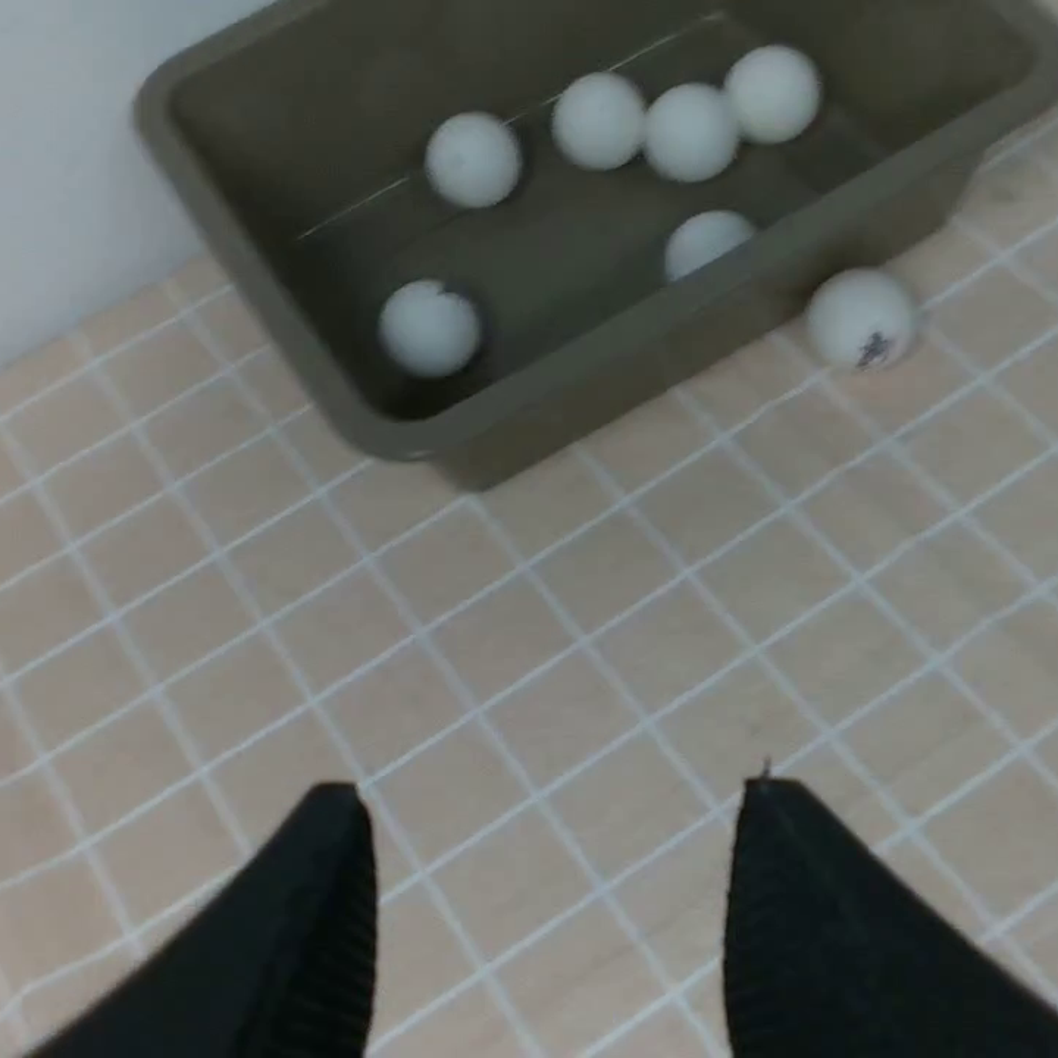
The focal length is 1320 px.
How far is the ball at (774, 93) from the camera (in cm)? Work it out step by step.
True size: about 3.7 cm
Edge pixels: (734, 110), (817, 76)
Size in pixels = sqrt((817 - 734)^2 + (110 - 76)^2) = 90 px
Distance = focal length * true size / size in pixels = 1320 * 3.7 / 90 = 54.3 cm
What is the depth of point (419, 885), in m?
0.454
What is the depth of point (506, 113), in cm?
61.1
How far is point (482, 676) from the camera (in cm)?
48.7
